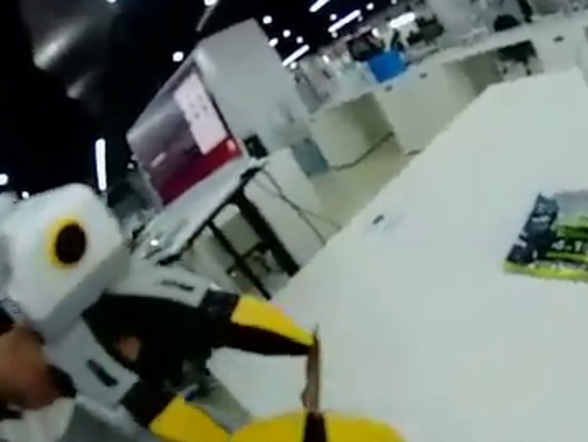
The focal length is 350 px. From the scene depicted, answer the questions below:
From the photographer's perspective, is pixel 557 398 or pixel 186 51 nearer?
pixel 557 398

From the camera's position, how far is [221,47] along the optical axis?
4.440 metres

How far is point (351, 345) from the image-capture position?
34.9cm

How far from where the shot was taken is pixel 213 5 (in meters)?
3.654

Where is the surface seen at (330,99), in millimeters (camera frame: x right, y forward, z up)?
(388, 3707, 1370)

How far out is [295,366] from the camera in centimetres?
36.9

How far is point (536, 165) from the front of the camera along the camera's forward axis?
1.393ft

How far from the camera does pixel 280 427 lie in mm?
94

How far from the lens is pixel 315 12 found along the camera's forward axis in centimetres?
500.3

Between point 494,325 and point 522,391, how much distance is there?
0.250 ft

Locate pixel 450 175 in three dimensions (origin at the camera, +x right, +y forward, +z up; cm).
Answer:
(27.3, 56.2, 8.5)

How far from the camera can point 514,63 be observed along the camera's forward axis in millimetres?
2876

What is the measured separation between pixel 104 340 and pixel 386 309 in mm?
295

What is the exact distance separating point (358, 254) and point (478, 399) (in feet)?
1.055

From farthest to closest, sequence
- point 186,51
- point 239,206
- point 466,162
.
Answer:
1. point 186,51
2. point 239,206
3. point 466,162

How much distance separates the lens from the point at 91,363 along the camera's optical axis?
0.141 metres

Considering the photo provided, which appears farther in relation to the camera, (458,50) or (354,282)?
(458,50)

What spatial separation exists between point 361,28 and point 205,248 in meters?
4.957

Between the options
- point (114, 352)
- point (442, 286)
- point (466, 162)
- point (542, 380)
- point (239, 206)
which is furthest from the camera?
point (239, 206)

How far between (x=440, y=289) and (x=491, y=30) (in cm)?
375.3

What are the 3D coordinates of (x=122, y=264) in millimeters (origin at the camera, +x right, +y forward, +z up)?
(-103, 187, -24)

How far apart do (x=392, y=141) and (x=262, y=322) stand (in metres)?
4.054
